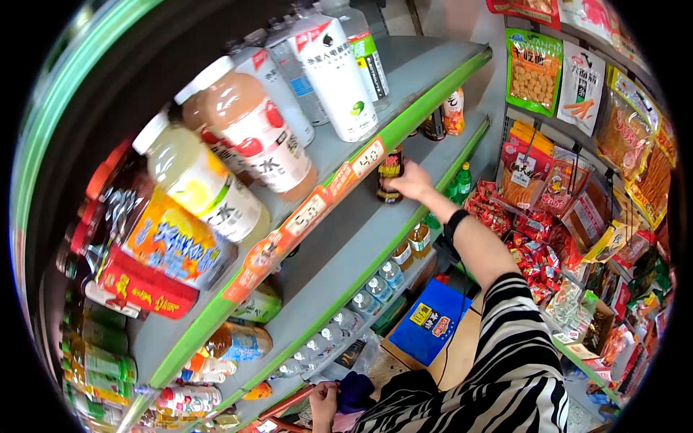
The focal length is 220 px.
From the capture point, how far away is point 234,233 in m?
0.239

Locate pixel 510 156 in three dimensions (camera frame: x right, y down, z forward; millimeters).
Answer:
(487, -179, 507)

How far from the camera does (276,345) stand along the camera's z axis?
471 mm

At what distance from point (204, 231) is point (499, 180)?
2.543 feet

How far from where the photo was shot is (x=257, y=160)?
8.80 inches

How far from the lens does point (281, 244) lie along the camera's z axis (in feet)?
0.921

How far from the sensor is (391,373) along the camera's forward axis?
3.413ft

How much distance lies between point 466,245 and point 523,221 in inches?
23.44

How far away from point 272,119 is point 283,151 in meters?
0.039

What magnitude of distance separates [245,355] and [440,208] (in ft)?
1.749

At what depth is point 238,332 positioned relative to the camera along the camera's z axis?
39.5cm

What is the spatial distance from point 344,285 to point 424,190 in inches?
10.93

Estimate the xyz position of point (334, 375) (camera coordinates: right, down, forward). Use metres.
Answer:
(-0.053, 0.769, 0.873)

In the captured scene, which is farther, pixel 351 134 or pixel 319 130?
pixel 319 130

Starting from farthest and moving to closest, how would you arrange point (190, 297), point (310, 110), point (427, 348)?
point (427, 348)
point (310, 110)
point (190, 297)

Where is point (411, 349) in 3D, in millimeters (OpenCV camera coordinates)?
(228, 466, 650)

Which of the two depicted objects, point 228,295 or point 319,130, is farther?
point 319,130

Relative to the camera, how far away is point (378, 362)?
1.124m

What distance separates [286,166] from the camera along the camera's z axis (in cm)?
24.1

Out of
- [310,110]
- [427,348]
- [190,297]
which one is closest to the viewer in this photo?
[190,297]

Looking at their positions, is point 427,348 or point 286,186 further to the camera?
point 427,348

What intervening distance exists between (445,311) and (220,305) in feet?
2.298

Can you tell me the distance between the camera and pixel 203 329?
25.0 centimetres
